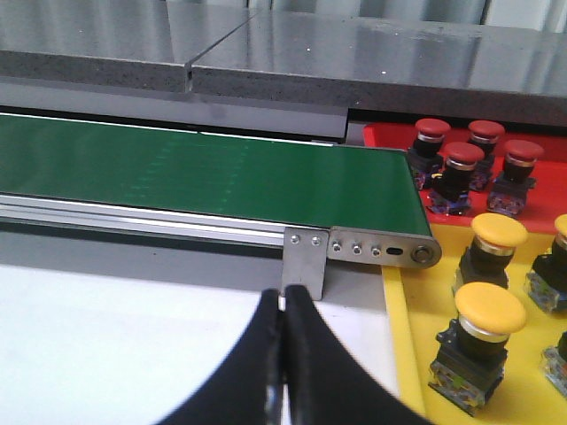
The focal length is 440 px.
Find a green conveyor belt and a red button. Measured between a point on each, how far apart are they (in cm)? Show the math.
Green conveyor belt: pixel (267, 181), depth ≈ 37.8 cm
Red button: pixel (434, 127), depth ≈ 48.4 cm
Difference in the image plane ≈ 19.2 cm
Depth difference = 48.4 - 37.8 = 10.6 cm
Total distance = √(difference in the image plane² + depth difference²) = √(19.2² + 10.6²) = 21.9 cm
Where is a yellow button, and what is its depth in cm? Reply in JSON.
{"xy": [485, 303], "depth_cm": 25.1}
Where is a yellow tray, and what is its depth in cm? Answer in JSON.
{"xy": [422, 310], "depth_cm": 34.7}
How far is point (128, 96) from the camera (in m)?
0.634
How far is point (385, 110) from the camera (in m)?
0.588
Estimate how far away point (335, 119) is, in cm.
62.4
